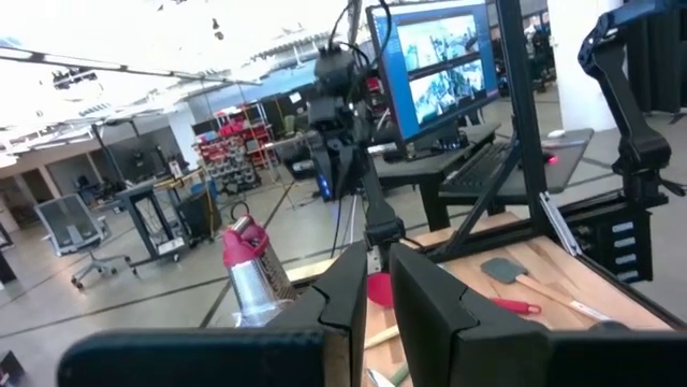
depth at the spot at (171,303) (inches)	99.7
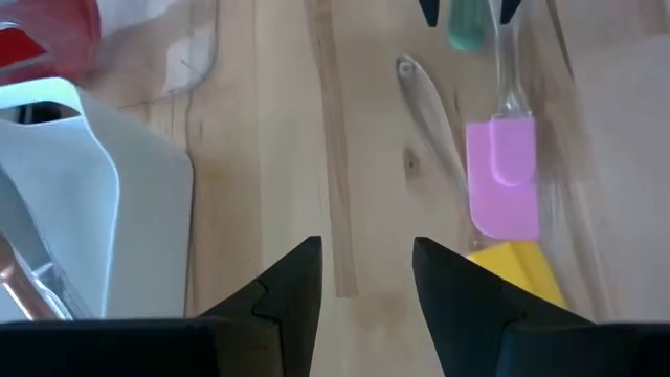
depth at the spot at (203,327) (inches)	1.4
